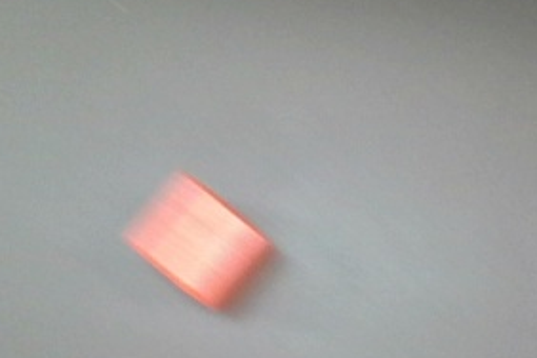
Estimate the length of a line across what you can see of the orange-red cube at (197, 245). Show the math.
True span ≈ 5.1 cm
Endpoints: (168, 281), (230, 208)
Span in pixels = √((230 − 168)² + (281 − 208)²) = 96 px
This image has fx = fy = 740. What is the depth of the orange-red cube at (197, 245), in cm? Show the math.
Distance from the camera = focal length × true span / span in pixels = 740 × 5.1 / 96 = 39.3 cm
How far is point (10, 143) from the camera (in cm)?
44.9
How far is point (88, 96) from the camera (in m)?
0.452
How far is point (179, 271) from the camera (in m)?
0.395
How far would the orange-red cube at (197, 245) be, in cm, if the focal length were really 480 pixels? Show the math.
Distance from the camera = focal length × true span / span in pixels = 480 × 5.1 / 96 = 25.5 cm
